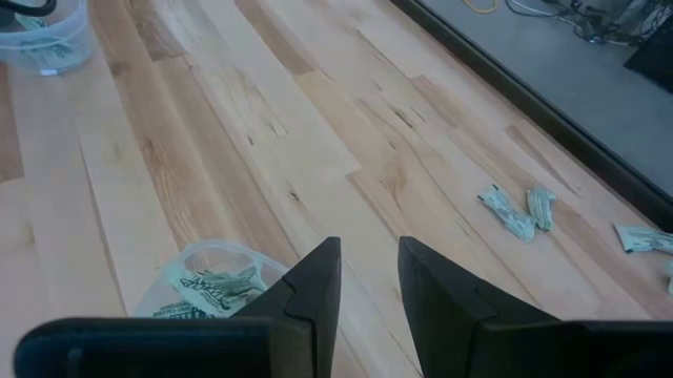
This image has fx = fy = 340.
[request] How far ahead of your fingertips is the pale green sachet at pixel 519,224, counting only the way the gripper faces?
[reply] 7.3 in
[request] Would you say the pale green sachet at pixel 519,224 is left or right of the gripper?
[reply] right
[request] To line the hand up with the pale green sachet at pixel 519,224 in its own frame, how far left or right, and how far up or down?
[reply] 6.1 in to the right / 3.2 in down
